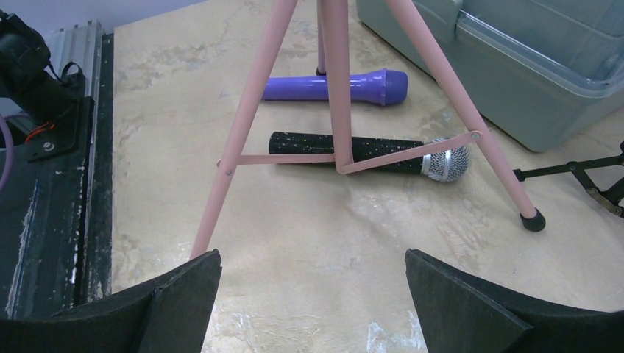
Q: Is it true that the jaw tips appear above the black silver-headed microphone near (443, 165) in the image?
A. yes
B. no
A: B
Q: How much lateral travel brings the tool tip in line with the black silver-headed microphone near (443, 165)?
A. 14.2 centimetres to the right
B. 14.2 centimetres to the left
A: A
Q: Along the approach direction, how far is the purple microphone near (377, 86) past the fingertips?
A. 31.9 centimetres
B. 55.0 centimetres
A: A
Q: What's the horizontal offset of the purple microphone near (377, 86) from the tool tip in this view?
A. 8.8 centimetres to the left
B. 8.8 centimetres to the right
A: B
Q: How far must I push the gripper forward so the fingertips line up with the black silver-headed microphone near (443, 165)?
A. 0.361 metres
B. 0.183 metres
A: B
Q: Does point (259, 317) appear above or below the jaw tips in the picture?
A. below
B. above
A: A
